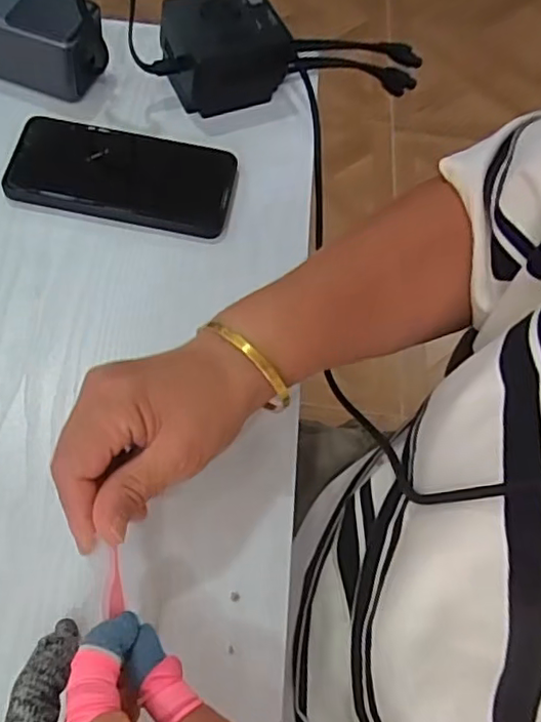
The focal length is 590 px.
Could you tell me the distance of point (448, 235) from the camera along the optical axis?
13.98 inches

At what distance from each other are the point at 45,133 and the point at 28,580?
0.32 meters

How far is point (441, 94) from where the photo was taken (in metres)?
1.85

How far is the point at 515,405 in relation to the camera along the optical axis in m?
0.27

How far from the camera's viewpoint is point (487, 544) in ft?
0.81

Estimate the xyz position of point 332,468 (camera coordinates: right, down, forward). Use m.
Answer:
(0.046, 0.093, 0.514)

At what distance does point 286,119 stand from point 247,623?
0.38 metres

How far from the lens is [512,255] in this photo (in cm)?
31.5

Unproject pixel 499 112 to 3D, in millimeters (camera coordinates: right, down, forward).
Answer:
(616, -697, 1930)

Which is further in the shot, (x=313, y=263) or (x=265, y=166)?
(x=265, y=166)

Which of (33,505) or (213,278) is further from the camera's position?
(213,278)

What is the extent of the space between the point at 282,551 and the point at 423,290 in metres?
0.16

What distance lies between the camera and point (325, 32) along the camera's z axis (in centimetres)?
226.7

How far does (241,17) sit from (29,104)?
0.562 ft

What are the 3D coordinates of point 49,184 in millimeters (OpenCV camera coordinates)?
(-159, -124, 405)

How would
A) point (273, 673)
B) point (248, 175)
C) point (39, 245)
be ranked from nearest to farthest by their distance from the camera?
point (273, 673) < point (39, 245) < point (248, 175)

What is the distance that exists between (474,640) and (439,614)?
0.79 inches

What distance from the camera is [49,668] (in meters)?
0.23

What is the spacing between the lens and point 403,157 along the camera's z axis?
1.75 meters

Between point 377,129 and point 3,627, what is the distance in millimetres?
1701

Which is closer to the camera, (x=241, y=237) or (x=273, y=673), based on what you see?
(x=273, y=673)

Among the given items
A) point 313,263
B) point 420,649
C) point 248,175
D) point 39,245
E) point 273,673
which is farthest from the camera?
point 248,175

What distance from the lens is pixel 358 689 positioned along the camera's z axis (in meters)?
0.29
